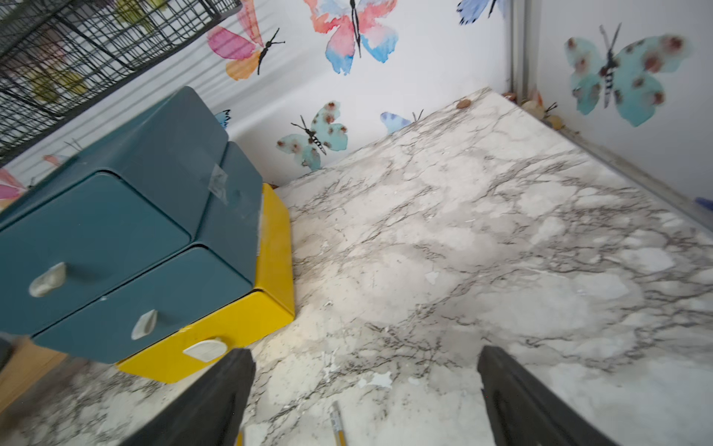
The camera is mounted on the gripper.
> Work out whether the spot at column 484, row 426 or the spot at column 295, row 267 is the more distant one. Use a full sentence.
Given the spot at column 484, row 426 and the spot at column 295, row 267, the farther one from the lens is the spot at column 295, row 267.
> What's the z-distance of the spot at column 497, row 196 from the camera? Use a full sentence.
The spot at column 497, row 196 lies at roughly 30.3 centimetres from the camera.
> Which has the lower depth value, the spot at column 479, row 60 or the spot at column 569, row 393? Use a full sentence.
Of the spot at column 479, row 60 and the spot at column 569, row 393, the camera is closer to the spot at column 569, row 393.
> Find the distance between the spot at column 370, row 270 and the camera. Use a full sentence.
The distance from the camera to the spot at column 370, row 270 comes out to 30.9 centimetres.
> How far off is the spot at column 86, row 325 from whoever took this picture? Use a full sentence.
Relative to the camera, the spot at column 86, row 325 sits at a depth of 22.5 centimetres.
